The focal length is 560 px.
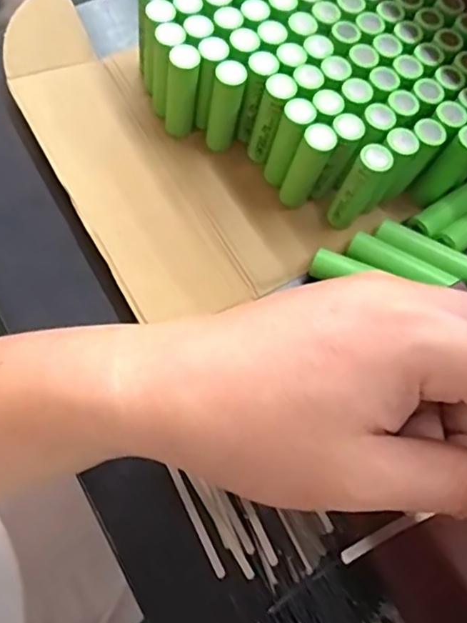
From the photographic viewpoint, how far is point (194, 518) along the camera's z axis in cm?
29.3

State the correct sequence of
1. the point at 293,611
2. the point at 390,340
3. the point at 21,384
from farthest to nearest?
the point at 293,611
the point at 21,384
the point at 390,340

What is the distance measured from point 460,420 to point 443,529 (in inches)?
1.86

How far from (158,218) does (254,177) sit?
7.4 cm

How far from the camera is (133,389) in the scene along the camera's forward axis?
0.18 m

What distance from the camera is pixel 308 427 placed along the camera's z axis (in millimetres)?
170

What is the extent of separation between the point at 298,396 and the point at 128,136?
0.843 feet

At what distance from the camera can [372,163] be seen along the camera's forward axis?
0.993 feet

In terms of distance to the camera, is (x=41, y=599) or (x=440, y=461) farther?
(x=41, y=599)

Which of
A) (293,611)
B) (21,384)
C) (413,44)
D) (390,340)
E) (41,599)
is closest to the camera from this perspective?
(390,340)

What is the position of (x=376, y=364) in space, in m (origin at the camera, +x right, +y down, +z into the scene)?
(0.041, 0.015, 0.168)

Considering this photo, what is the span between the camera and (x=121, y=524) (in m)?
0.29

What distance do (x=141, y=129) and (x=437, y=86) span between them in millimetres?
186

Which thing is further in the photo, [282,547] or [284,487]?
[282,547]

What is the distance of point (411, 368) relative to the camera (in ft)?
0.55

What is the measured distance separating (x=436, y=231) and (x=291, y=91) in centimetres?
12.5

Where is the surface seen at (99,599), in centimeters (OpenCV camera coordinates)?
(-9.0, 19.0, 38.5)

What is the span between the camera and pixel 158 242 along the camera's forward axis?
13.28 inches

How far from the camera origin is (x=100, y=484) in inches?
11.35

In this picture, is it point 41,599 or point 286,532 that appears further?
point 41,599

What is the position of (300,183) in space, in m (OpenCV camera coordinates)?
(0.042, -0.079, 0.347)

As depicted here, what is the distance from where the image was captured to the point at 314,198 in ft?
1.20

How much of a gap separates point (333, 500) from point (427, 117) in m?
0.23
